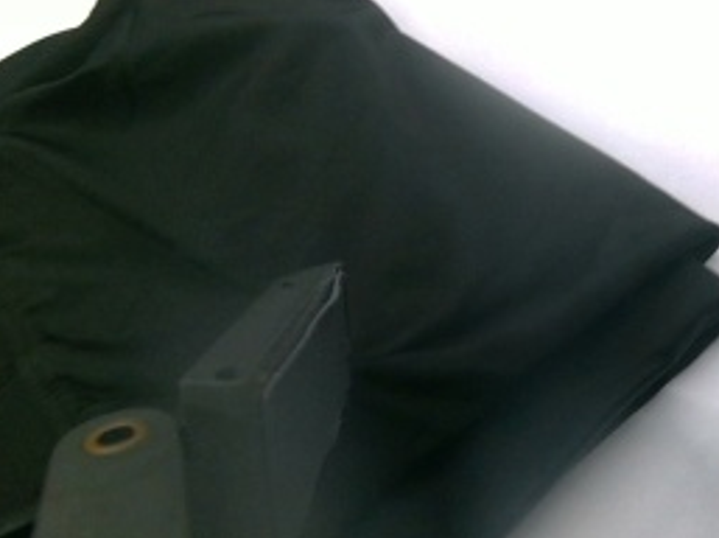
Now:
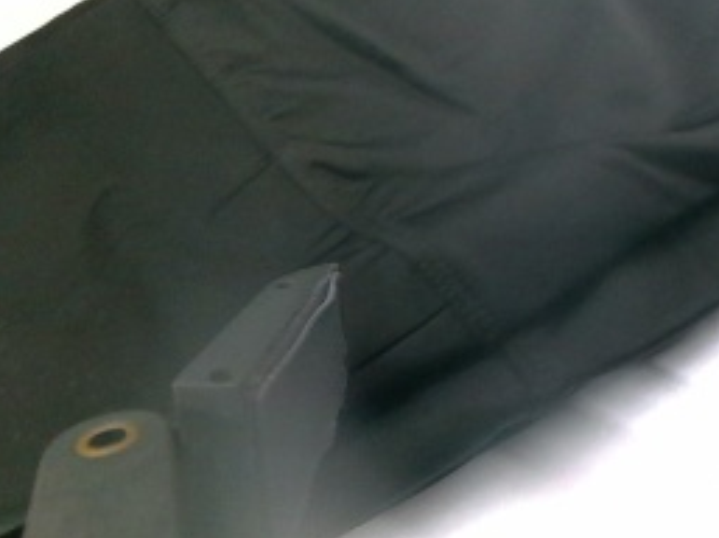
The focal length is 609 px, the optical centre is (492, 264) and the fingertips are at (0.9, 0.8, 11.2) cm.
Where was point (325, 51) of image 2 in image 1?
[89, 226]
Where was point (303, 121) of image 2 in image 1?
[58, 315]
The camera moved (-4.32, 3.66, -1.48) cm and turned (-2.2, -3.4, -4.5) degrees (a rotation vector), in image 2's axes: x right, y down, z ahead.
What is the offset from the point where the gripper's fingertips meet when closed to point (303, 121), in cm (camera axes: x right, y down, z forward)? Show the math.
Same point in image 1: (58, 315)
Lens distortion: small
Without the rotation = (58, 315) rotated by (2.2, 3.4, 4.5) degrees = (109, 259)
Shift in x = 109 − 303 = -194 px
Pixels from centre = 109 − 492 = -383 px
Depth = (focal length × move right − pixels from centre × move ahead) ÷ shift = (609 × (-4.32) − (-383) × (-1.48)) ÷ (-194) = (-2630.88 − 566.84) ÷ (-194) = -3197.72 ÷ (-194) = 16.5 cm
Right of the camera = (x − centre x) × depth ÷ focal length = (303 − 492) × 16.5 ÷ 609 = -5.1 cm
Down from the camera = (y − centre y) × depth ÷ focal length = (121 − 264) × 16.5 ÷ 609 = -3.9 cm
From the fingertips = (right, down, depth) − fingertips = (-5.1, -3.9, 16.5) − (0.9, 0.8, 11.2) = (-6.0, -4.7, 5.3) cm
Would closing now pinch that exact spot? no
